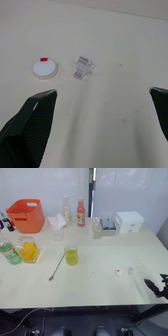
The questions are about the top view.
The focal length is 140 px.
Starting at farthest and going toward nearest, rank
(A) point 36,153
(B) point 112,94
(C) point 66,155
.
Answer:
(B) point 112,94 > (C) point 66,155 > (A) point 36,153

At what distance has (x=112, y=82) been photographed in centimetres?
22.5

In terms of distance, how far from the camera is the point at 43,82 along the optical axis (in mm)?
221

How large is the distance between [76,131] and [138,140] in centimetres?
7.8

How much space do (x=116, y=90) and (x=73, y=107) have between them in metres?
0.073

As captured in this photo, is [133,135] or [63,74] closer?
[133,135]

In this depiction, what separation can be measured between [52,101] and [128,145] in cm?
11.9

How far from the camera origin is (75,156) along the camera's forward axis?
0.521 feet

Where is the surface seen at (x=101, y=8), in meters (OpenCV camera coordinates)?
(0.049, -0.212, 0.383)

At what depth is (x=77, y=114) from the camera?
19.0cm

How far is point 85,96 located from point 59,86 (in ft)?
0.142

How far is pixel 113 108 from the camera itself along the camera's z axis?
0.645 ft

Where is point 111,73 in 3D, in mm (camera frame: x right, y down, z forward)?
(48, -18, 235)

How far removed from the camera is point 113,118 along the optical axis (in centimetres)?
18.7

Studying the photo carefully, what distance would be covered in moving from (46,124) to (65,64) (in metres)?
0.172

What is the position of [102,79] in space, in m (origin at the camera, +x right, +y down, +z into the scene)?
(0.031, -0.008, 0.227)

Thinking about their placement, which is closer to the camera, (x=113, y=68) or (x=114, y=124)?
(x=114, y=124)

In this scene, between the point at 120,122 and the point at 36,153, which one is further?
the point at 120,122

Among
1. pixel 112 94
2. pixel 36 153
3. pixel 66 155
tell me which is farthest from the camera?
pixel 112 94

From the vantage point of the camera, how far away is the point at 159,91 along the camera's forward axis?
3.39 inches

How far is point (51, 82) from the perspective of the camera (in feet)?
0.725

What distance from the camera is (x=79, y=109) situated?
19.5 cm

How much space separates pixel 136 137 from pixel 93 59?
0.149 metres
